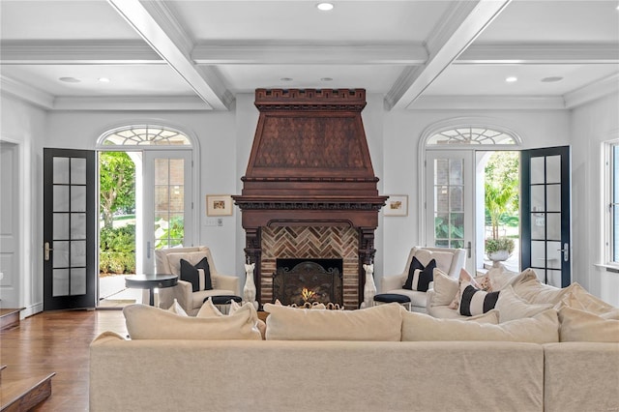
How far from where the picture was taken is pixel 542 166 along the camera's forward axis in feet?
23.2

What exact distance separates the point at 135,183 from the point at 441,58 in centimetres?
860

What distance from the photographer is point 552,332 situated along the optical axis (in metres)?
2.56

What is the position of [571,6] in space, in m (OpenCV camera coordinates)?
(1.95, -1.49, 4.01)

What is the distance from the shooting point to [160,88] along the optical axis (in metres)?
6.62

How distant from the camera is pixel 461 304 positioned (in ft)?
14.9

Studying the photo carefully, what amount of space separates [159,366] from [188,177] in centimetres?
514

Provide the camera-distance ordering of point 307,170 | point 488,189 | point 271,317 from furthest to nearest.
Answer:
1. point 488,189
2. point 307,170
3. point 271,317

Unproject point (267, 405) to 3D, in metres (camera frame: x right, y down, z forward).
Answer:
(-0.19, 0.91, 2.45)

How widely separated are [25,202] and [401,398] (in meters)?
6.01

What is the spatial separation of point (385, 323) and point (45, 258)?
5954 mm

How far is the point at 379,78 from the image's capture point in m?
6.15

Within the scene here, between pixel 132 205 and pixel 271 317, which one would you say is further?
pixel 132 205

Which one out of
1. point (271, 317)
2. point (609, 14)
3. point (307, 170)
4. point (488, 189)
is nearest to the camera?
point (271, 317)

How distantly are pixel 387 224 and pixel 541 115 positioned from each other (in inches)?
101

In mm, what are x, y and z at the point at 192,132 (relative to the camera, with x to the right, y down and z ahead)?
(-1589, -1009, 7340)

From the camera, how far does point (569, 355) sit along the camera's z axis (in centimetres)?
244

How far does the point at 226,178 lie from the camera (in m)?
7.30

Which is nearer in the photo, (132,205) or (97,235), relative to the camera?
(97,235)

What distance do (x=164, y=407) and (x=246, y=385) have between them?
0.39 meters

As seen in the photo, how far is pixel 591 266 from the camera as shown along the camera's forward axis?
22.0 feet

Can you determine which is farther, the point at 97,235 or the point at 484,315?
the point at 97,235

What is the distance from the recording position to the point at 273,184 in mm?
6504
